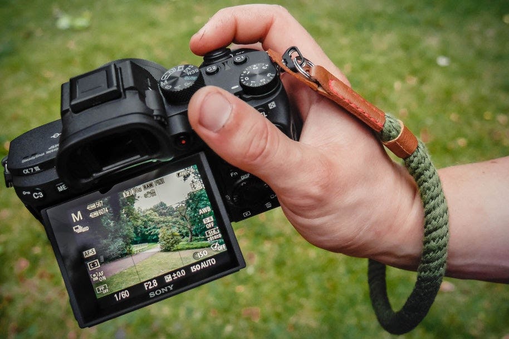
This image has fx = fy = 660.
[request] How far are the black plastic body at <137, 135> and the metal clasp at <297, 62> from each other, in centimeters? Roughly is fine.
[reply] approximately 8 centimeters
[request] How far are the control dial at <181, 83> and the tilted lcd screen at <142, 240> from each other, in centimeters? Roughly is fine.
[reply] approximately 7 centimeters
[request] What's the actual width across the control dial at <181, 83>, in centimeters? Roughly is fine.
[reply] approximately 2 centimeters
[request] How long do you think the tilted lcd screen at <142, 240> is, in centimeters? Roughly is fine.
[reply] approximately 7 centimeters
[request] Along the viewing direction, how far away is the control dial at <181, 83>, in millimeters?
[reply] approximately 280 millimeters
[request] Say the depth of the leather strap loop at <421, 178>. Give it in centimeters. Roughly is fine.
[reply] approximately 28 centimeters
